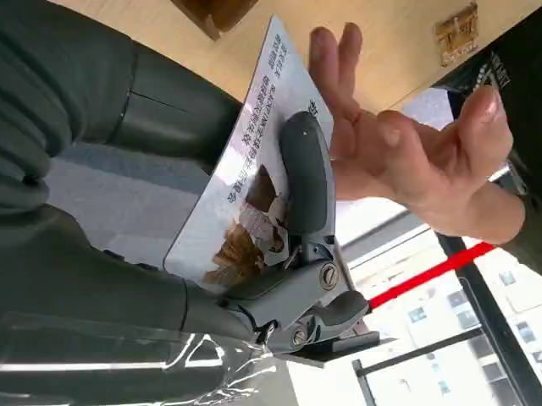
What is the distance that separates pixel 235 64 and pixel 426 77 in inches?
11.30

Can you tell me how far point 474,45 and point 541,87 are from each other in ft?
0.700

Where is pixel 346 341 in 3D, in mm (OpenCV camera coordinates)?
(231, 421, 1091)

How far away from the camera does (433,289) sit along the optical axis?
3153mm

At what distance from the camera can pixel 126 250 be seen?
7.711 ft

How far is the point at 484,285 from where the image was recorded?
2776 mm

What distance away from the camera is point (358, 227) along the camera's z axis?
3141mm

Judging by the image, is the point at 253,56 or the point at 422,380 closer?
the point at 253,56

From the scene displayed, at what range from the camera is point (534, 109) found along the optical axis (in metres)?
0.597

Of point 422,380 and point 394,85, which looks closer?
point 394,85

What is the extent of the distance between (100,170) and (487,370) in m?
3.038

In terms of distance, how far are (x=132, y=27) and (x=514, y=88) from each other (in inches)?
25.48

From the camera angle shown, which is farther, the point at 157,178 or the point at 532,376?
the point at 532,376

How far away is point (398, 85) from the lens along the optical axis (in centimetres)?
51.2

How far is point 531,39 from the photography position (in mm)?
612

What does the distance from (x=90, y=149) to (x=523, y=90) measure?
1.431 meters

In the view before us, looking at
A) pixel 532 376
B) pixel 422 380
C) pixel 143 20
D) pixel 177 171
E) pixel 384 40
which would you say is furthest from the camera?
pixel 422 380

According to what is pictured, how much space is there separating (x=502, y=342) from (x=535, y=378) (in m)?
0.295

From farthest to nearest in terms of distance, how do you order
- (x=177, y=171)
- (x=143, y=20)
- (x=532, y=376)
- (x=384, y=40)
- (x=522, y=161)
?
(x=532, y=376), (x=177, y=171), (x=522, y=161), (x=384, y=40), (x=143, y=20)

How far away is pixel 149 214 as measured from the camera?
201.9 cm

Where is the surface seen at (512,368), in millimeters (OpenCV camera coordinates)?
(1758, 1208, 2491)

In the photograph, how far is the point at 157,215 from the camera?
2.053 meters

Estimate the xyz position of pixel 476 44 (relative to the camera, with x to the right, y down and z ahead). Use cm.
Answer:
(28.3, -22.0, 48.1)
